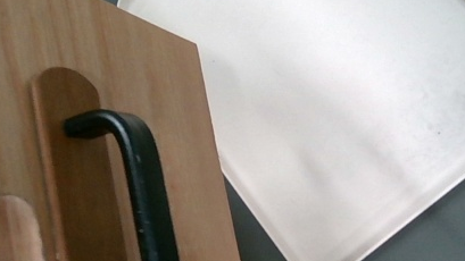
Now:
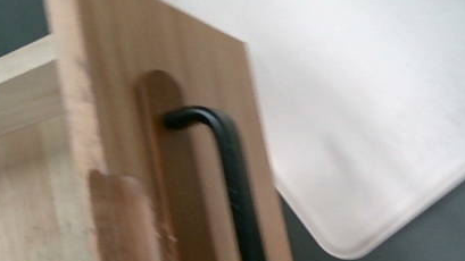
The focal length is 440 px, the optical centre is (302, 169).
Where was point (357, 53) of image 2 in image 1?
[332, 59]
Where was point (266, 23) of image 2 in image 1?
[236, 28]
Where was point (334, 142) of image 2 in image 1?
[308, 154]
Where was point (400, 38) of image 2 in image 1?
[377, 42]
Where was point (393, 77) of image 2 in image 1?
[370, 84]
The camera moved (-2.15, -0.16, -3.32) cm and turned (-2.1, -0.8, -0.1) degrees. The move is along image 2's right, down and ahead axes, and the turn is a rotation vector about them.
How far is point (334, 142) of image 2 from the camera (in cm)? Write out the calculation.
Same point in image 1: (308, 154)
Lens distortion: small
Corrected for the turn = (308, 154) rotated by (2.1, 0.8, 0.1) degrees = (314, 138)
Disparity in x = 314 - 334 = -20 px
Pixels from centre = 314 - 302 = 12 px
Depth = (focal length * move right - pixels from centre * move ahead) / disparity = (440 * (-2.15) - 12 * (-3.32)) / (-20) = (-946 - (-39.84)) / (-20) = -906.16 / (-20) = 45.3 cm
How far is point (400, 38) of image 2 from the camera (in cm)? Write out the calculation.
Same point in image 1: (377, 42)
Lens distortion: small
Corrected for the turn = (377, 42) rotated by (2.1, 0.8, 0.1) degrees = (384, 24)
Disparity in x = 384 - 400 = -16 px
Pixels from centre = 384 - 302 = 82 px
Depth = (focal length * move right - pixels from centre * move ahead) / disparity = (440 * (-2.15) - 82 * (-3.32)) / (-16) = (-946 - (-272.24)) / (-16) = -673.76 / (-16) = 42.1 cm
